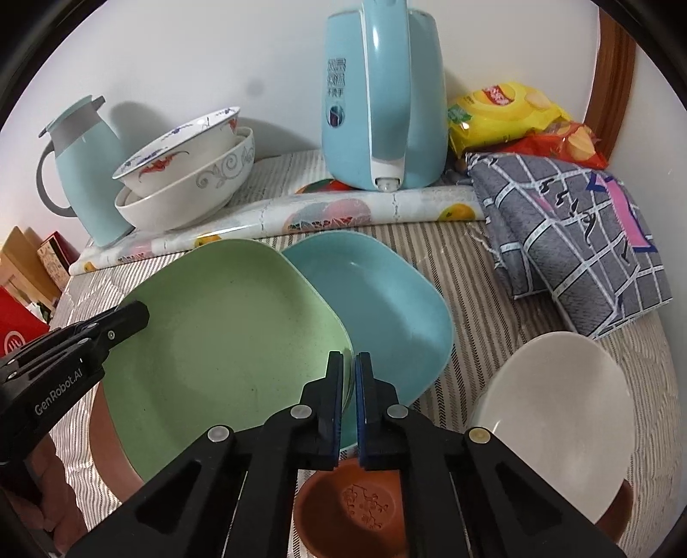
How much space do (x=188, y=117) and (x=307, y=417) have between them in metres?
0.431

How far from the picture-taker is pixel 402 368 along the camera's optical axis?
16.2 cm

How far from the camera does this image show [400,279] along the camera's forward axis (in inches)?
7.24

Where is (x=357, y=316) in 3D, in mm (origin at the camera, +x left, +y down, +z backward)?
(-6, 17, -186)

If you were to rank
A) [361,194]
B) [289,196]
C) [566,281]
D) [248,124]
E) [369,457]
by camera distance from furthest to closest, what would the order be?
[248,124] → [289,196] → [361,194] → [566,281] → [369,457]

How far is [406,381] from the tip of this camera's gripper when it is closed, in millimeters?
45

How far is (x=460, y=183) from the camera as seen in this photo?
0.245 m

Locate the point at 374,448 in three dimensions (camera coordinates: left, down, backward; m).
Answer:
(-0.007, 0.044, -0.066)

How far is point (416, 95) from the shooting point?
0.179m

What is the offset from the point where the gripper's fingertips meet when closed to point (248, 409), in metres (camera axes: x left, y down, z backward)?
(0.061, 0.033, -0.010)

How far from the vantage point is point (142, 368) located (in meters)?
0.131

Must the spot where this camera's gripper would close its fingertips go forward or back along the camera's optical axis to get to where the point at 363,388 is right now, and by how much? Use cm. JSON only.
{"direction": "back", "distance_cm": 3.9}

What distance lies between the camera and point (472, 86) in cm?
26.8

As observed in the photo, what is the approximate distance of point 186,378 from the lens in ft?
0.469

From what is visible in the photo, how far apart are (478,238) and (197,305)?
0.244 meters

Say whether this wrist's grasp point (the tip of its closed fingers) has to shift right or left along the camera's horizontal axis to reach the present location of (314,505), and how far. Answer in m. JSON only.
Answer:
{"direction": "left", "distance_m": 0.020}

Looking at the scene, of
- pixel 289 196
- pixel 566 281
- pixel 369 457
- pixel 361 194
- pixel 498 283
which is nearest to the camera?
pixel 369 457

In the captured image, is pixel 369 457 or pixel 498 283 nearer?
pixel 369 457

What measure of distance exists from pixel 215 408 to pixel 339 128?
0.256m

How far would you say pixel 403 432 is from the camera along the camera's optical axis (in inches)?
2.72

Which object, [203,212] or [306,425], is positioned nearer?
[306,425]

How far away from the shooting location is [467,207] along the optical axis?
220 mm

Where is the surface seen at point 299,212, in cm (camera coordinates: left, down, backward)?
(4.4, -7.2, -22.7)

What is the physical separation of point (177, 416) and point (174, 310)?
7.1 cm

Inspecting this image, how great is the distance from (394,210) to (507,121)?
19.7 cm

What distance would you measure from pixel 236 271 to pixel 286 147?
28.5 centimetres
